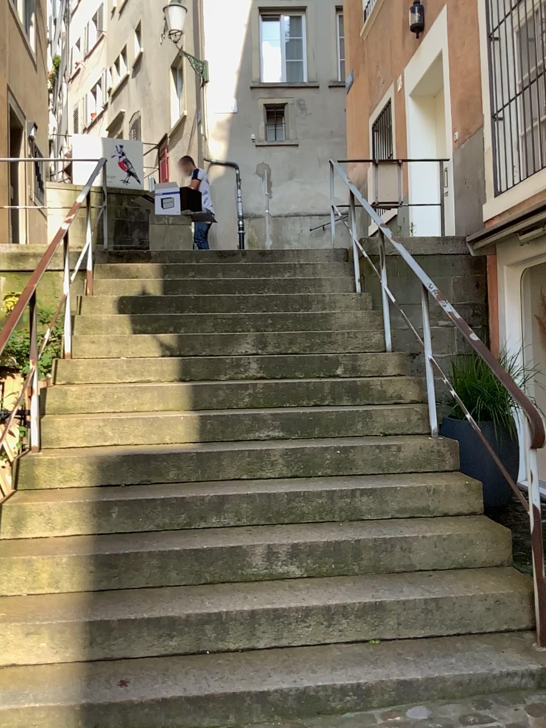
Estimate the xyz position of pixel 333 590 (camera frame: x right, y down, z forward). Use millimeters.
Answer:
(258, 960, 2959)

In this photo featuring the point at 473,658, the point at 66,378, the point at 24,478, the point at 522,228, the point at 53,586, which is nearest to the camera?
the point at 473,658

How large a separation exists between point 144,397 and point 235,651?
1.90m

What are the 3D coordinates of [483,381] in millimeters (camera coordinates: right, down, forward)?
(1442, 119, 4728)

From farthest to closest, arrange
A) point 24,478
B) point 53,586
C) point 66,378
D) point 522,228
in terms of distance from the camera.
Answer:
point 522,228 > point 66,378 > point 24,478 > point 53,586

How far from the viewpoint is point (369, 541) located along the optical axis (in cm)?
325

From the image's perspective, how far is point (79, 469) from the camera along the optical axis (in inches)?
142

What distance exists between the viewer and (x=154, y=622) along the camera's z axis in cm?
282

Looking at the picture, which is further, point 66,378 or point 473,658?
point 66,378

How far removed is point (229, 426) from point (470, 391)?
1765mm

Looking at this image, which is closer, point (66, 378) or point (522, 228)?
point (66, 378)

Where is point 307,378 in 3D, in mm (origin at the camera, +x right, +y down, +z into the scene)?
(229, 94, 4591)

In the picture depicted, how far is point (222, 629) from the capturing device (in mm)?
2802

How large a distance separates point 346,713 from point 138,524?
1.33m

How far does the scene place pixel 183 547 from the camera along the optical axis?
125 inches

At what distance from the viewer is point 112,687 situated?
99.1 inches

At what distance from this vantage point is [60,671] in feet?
8.52

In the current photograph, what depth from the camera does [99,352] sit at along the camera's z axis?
15.7 feet

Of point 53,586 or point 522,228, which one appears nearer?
point 53,586

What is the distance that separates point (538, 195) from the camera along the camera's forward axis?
14.9ft

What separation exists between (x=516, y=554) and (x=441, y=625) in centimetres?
69

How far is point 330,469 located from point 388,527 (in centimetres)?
49

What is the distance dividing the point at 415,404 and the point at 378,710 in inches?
89.5
